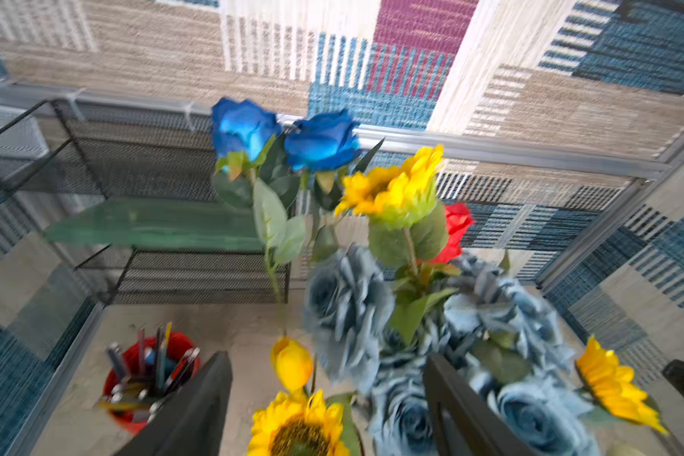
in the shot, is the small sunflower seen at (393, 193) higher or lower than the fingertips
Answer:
higher
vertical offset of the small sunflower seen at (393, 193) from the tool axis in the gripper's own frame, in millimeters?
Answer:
29 millimeters up
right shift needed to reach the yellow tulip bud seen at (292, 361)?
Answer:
no
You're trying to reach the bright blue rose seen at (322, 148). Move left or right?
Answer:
left
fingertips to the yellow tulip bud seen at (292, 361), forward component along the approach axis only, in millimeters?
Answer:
84 millimeters
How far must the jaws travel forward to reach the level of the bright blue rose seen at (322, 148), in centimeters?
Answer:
15.0 centimeters
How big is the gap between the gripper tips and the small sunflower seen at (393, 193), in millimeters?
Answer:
102 millimeters
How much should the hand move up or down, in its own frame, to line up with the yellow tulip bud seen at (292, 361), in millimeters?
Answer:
114 millimeters down
